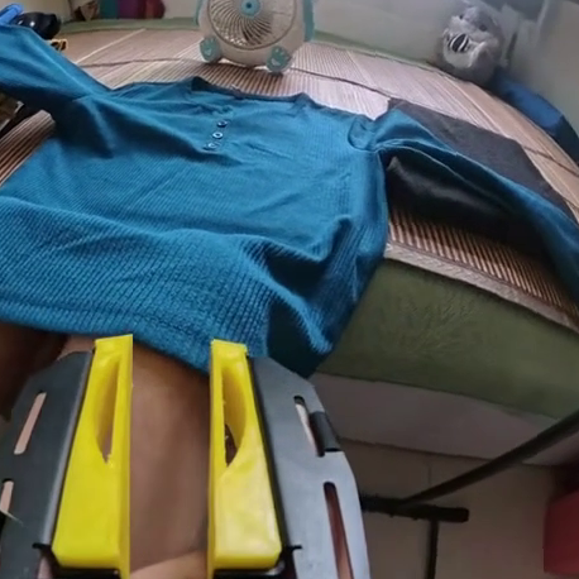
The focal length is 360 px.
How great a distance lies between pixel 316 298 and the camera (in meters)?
0.333

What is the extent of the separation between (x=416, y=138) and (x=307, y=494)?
0.556 metres

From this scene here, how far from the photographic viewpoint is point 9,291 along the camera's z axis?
0.189 metres

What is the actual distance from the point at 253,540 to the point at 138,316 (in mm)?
166

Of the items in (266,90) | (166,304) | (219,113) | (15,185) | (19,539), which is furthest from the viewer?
(266,90)

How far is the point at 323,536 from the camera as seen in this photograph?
2.36 inches

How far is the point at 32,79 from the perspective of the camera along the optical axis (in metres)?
0.388

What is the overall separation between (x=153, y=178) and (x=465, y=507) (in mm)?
888

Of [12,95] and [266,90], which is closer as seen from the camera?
[12,95]

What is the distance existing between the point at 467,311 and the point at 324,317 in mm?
170

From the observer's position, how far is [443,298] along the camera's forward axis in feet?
1.230

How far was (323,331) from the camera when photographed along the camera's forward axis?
1.072 feet

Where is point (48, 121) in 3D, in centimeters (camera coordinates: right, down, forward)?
(-37.8, -30.7, 47.9)

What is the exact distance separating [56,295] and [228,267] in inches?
4.61

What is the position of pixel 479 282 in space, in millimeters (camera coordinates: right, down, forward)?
(214, -14, 383)

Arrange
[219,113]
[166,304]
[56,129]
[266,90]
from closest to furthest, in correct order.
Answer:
[166,304] → [56,129] → [219,113] → [266,90]

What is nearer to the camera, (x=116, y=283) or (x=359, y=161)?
(x=116, y=283)

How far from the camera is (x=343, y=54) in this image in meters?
1.134

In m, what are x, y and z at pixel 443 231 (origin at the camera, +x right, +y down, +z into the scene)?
(0.190, -0.073, 0.431)

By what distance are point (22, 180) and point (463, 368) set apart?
1.889ft

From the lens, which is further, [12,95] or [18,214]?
[12,95]

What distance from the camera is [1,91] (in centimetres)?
36.1

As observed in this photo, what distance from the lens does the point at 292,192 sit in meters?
0.417
